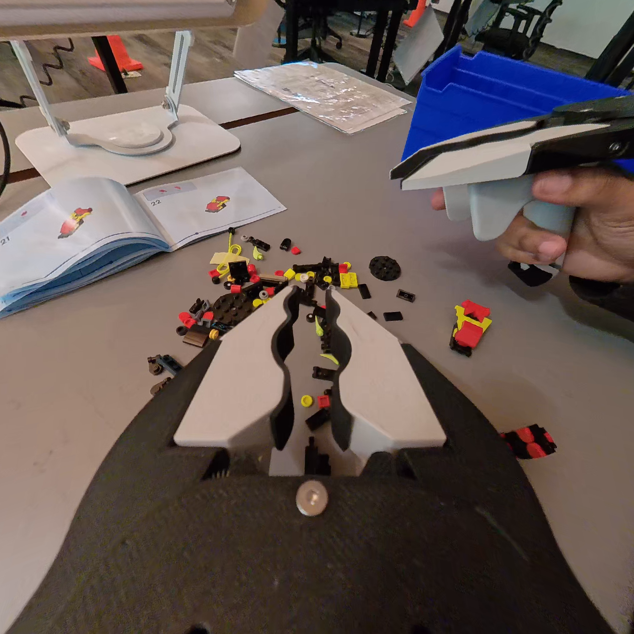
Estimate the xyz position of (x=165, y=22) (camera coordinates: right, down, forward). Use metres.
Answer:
(-0.132, -0.256, 0.231)

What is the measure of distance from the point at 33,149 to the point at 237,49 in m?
2.436

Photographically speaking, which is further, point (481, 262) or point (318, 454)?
point (481, 262)

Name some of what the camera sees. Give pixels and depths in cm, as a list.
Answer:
- grey table (103, 394): 17.7 cm

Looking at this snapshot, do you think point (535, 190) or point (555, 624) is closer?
point (555, 624)

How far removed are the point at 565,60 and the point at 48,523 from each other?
258.08 inches

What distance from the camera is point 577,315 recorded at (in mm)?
265

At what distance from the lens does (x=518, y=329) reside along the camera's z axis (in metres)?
0.247

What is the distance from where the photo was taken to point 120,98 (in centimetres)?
41.0

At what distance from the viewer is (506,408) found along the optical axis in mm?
203

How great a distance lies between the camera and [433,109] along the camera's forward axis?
1.070ft

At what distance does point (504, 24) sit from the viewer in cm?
345.3

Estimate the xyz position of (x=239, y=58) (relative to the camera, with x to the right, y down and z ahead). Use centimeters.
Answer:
(-58.5, -194.5, 200.0)

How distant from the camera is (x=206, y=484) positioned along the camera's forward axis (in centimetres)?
5.2

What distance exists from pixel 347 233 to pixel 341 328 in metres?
0.218

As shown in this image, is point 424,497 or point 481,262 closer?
point 424,497

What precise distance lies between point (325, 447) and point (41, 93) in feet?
1.330

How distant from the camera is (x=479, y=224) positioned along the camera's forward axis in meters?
0.176
